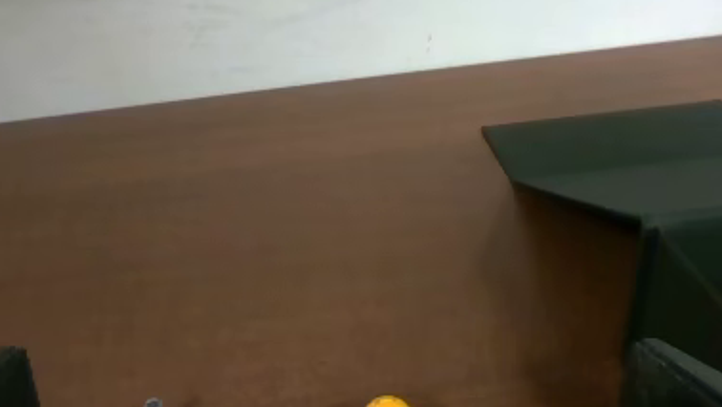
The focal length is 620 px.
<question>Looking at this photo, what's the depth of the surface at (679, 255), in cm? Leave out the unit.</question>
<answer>26.5</answer>
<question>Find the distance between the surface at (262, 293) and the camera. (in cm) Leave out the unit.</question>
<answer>37.5</answer>
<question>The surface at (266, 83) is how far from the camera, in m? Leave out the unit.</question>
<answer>0.629</answer>
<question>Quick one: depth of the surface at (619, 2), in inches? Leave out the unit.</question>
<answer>24.8</answer>
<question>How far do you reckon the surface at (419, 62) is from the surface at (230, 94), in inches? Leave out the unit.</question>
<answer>7.8</answer>
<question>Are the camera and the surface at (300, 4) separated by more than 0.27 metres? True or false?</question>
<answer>True</answer>
